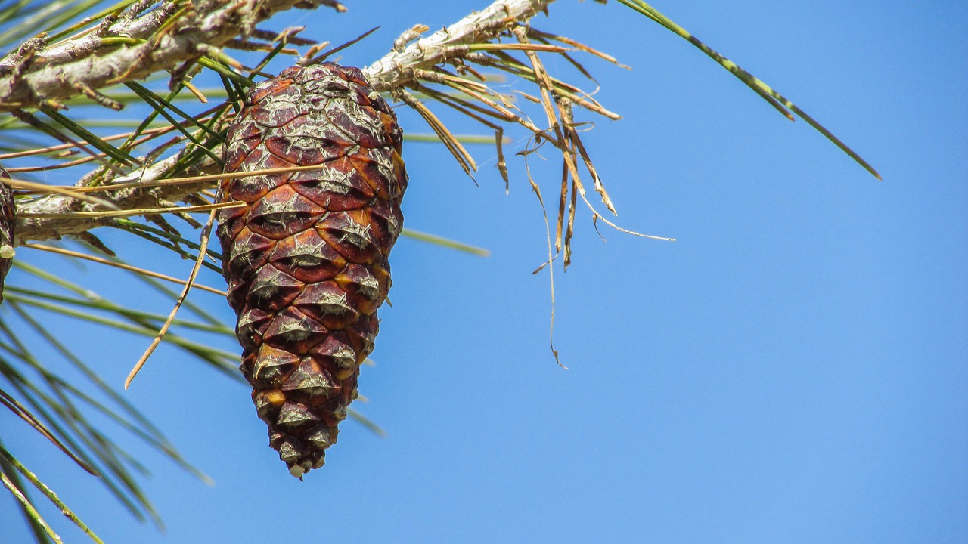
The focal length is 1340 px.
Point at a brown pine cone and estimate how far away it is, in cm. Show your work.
Location: (311, 246)
Endpoints: (296, 475), (320, 66)
Size in the image = √((320 − 296)² + (475 − 66)²) = 410 px
Actual size ≈ 9.3 cm
Depth = focal length × actual size ÷ size in the image = 1340 × 9.3 ÷ 410 = 30.4 cm
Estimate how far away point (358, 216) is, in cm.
30.6
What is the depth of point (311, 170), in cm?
30.3
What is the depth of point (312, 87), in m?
0.32
